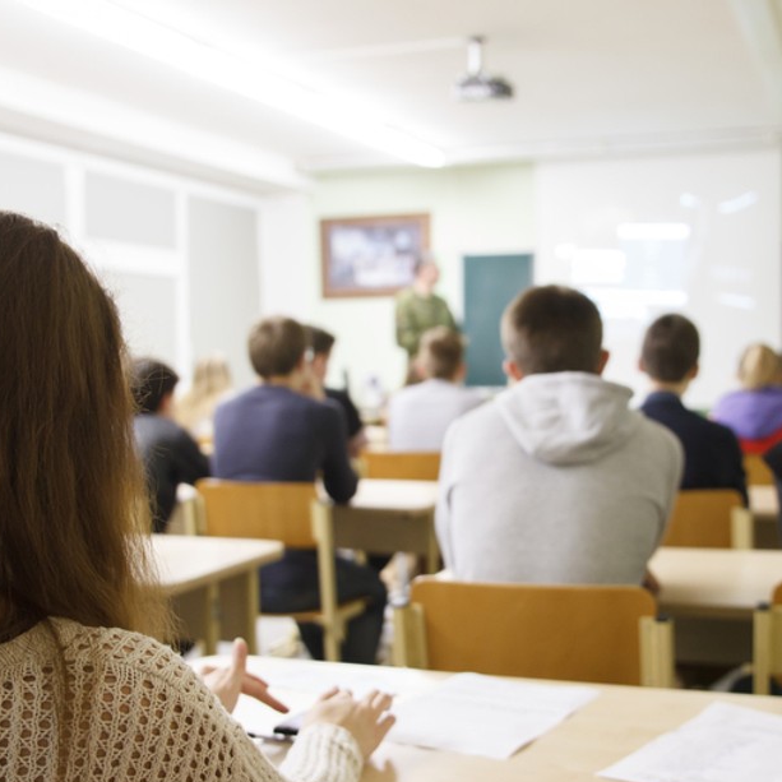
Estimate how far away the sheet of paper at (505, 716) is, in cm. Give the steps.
Opposite edges: (386, 738), (597, 692)
Physical span ≈ 28.6 cm
Apparent span = √((597 - 386)² + (738 - 692)²) = 216 px
Focal length ≈ 1150 px
Depth = focal length × physical span / apparent span = 1150 × 28.6 / 216 = 152.3 cm
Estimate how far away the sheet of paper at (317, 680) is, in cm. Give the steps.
Opposite edges: (249, 668), (438, 683)
Physical span ≈ 28.2 cm
Apparent span = √((438 - 249)² + (683 - 668)²) = 190 px
Depth = focal length × physical span / apparent span = 1150 × 28.2 / 190 = 170.7 cm
